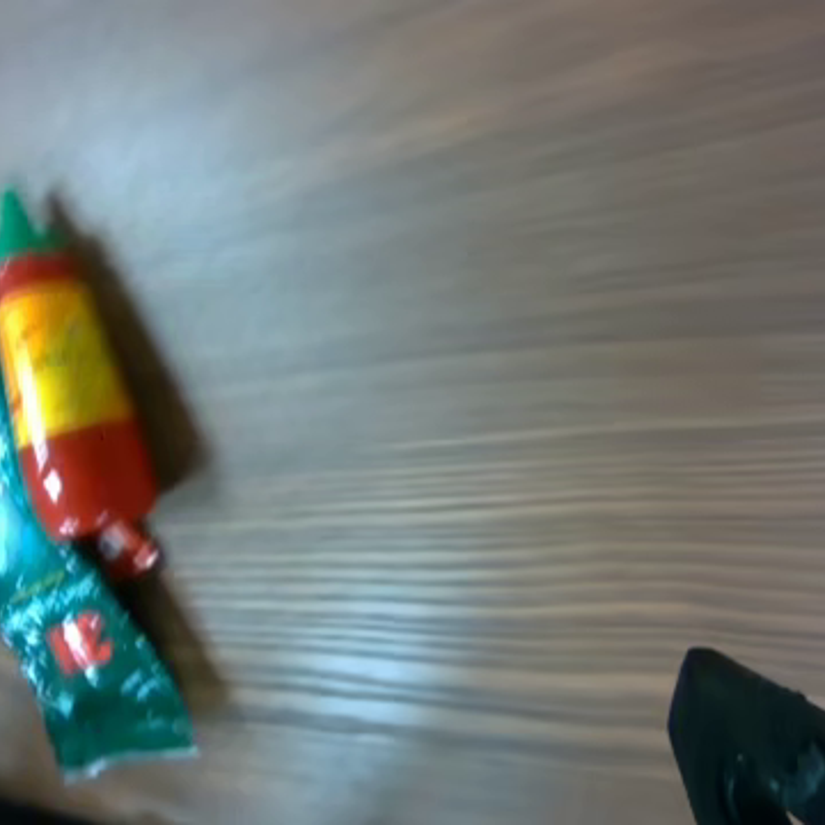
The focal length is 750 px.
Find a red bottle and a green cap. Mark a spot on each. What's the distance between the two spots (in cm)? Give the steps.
Red bottle: at (79, 436), depth ≈ 35.5 cm
Green cap: at (24, 239), depth ≈ 37.3 cm
Gap in the image plane ≈ 10.4 cm
Depth gap = 37.3 − 35.5 = 1.8 cm
Straight-line distance = √(gap in the image plane² + depth gap²) = √(10.4² + 1.8²) = 10.6 cm
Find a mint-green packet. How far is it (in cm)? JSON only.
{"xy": [99, 679], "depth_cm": 43.5}
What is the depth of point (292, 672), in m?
0.39
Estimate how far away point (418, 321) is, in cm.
31.7
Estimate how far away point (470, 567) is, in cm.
32.9
